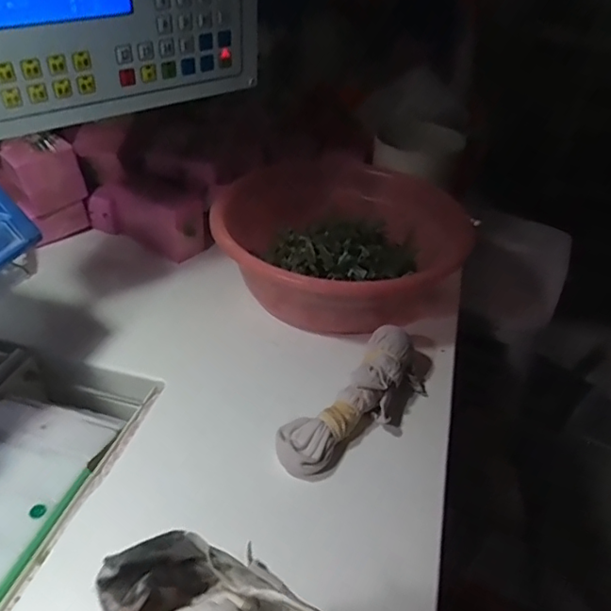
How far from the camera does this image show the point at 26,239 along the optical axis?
1.366 ft

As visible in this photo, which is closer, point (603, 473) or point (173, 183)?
point (173, 183)

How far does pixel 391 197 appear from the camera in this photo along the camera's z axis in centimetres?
63.8

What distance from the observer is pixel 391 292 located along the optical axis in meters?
0.49

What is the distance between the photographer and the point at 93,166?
2.225ft

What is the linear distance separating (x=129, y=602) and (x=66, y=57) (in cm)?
37.2

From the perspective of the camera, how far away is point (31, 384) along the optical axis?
19.93 inches

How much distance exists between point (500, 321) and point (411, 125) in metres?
0.29

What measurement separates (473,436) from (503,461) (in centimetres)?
5.7

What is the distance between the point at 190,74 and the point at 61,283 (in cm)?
28.2

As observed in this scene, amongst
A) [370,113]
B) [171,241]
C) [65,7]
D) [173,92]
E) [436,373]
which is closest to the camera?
[65,7]

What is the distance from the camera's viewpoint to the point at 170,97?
1.527ft

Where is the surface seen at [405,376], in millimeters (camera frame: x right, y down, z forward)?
(89, 63, 481)

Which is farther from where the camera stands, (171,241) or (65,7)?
(171,241)

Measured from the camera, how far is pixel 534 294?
707mm

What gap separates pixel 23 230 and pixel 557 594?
3.213 ft

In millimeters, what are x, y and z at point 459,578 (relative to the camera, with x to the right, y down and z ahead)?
(271, 480, 959)

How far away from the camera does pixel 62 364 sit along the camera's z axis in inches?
20.48

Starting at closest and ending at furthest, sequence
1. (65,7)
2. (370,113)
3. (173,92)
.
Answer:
(65,7) → (173,92) → (370,113)

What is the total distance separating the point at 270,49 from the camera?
1141 millimetres

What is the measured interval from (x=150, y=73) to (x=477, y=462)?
2.199 ft

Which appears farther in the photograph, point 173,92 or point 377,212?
point 377,212

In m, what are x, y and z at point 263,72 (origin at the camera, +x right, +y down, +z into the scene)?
(-0.080, -0.443, 1.036)
